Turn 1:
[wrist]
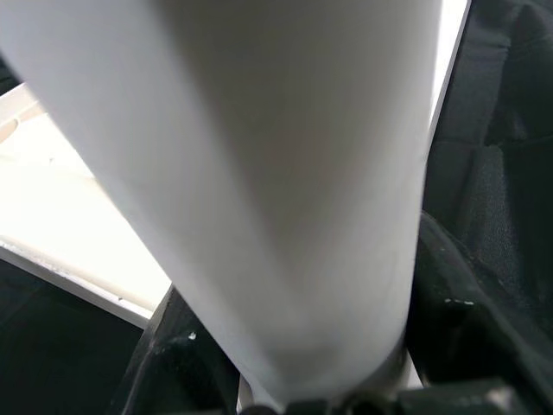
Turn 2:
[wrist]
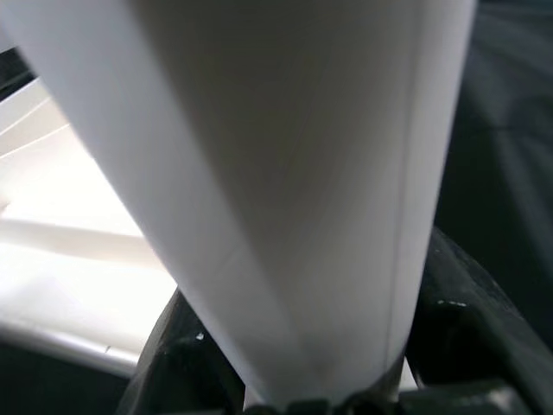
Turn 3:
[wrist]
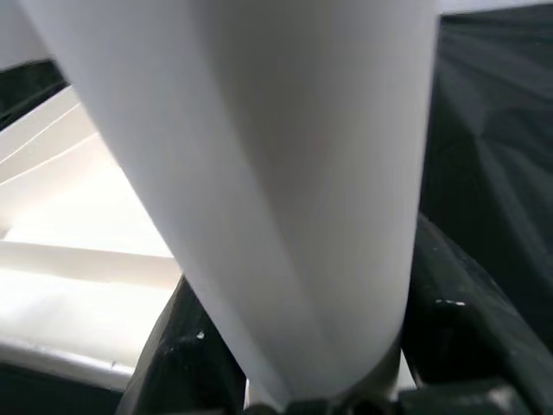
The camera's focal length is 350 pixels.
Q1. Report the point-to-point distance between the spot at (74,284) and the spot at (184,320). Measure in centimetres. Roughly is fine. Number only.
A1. 19

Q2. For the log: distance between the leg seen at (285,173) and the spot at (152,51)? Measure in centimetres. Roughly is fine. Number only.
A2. 2

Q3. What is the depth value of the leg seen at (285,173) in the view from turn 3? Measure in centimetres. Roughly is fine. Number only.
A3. 5

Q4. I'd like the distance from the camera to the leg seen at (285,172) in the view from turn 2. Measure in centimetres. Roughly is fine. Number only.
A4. 5

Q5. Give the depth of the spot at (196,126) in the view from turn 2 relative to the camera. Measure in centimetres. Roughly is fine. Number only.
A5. 5

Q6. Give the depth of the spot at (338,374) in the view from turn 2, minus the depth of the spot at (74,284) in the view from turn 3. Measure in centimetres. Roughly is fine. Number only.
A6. -15

